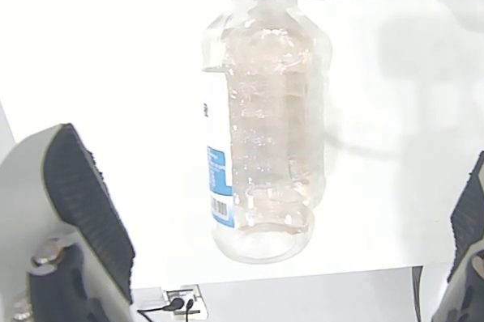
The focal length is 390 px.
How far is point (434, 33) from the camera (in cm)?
24.1
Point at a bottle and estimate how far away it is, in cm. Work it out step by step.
Location: (259, 57)
Endpoints: (204, 106), (308, 103)
Size in the image = sqrt((308 - 204)^2 + (106 - 103)^2) = 104 px
True size ≈ 6.3 cm
Depth = focal length * true size / size in the image = 390 * 6.3 / 104 = 23.6 cm
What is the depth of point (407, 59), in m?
0.248
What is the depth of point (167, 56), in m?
0.277
